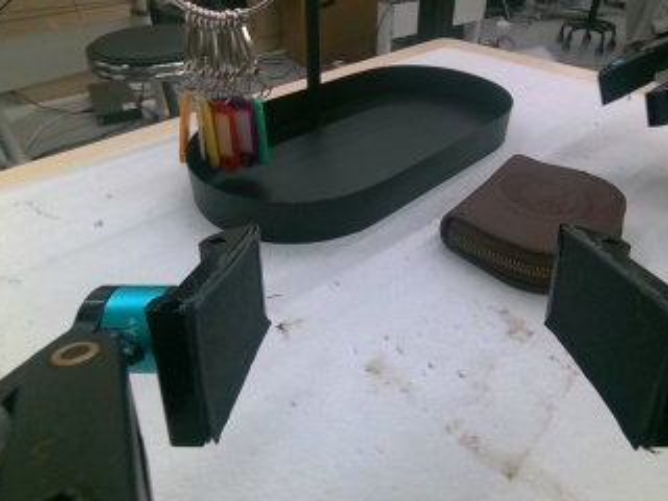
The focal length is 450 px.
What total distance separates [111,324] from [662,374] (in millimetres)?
93

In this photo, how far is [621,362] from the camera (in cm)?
7.9

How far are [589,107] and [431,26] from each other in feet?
3.293

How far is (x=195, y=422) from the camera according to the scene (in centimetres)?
7.9

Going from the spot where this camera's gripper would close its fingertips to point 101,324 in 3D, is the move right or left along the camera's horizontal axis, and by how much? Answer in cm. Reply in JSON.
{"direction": "left", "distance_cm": 5.9}

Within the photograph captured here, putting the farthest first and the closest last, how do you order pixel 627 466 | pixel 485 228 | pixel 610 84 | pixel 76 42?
pixel 76 42
pixel 610 84
pixel 485 228
pixel 627 466

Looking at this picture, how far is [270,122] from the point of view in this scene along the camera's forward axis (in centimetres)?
38.6

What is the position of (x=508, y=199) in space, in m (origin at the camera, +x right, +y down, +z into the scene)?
(0.105, -0.031, 0.265)

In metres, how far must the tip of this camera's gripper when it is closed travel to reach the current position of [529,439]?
0.111

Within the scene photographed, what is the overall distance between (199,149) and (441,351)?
0.221m

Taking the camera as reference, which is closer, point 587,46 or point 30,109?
point 30,109

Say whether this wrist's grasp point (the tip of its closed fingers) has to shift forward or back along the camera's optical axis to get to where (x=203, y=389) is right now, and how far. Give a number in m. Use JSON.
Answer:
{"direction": "back", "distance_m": 0.035}

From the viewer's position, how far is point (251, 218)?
27.1 cm

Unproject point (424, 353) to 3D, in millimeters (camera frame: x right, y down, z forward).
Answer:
(43, 49, 211)

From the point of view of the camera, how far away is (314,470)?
0.170 metres

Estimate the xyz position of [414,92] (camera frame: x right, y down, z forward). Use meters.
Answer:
(0.084, -0.164, 0.465)

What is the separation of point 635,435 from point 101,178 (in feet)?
1.191

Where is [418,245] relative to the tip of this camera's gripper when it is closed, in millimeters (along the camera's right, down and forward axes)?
(34, -11, 164)

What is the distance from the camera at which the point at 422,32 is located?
1.350 m

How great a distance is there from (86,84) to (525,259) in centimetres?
237.6

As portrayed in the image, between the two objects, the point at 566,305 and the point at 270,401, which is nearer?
the point at 566,305

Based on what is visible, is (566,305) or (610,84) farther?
(610,84)

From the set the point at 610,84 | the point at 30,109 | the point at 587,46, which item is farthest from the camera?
the point at 587,46

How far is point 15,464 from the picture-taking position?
0.050 meters

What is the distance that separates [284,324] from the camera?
0.750 feet

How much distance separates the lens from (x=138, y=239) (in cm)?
28.8

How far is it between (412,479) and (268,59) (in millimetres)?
2709
